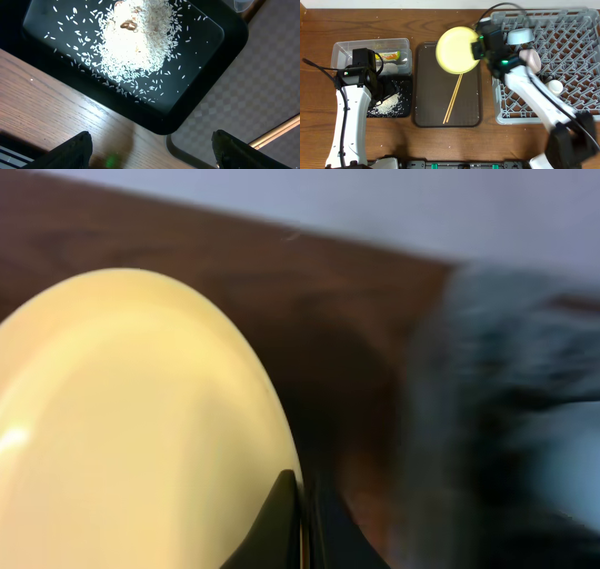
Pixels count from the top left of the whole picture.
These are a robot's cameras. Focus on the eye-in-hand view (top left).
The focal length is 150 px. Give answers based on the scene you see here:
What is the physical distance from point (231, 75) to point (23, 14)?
309 mm

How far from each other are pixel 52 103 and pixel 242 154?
0.27m

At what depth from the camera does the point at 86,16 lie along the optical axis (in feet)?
0.67

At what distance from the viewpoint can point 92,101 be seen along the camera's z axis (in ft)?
0.81

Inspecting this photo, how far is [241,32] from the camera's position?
19.2 centimetres

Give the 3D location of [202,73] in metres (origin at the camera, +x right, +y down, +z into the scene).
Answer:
(0.079, -0.018, 0.233)

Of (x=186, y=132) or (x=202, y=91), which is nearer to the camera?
(x=202, y=91)

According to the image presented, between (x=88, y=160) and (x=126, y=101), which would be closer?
(x=88, y=160)

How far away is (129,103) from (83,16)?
0.463ft

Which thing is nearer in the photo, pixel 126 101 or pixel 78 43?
pixel 78 43

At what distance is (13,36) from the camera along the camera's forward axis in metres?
0.20

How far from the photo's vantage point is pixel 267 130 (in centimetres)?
27.3

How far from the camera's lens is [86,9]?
0.20 m

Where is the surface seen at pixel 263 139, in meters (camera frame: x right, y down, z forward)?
(0.207, 0.100, 0.277)

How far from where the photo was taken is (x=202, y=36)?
0.22 meters

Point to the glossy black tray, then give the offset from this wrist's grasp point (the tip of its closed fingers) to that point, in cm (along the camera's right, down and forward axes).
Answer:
(206, 56), offset (8.4, -7.6, 13.3)

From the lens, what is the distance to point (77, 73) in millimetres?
226

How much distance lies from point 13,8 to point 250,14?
313 millimetres
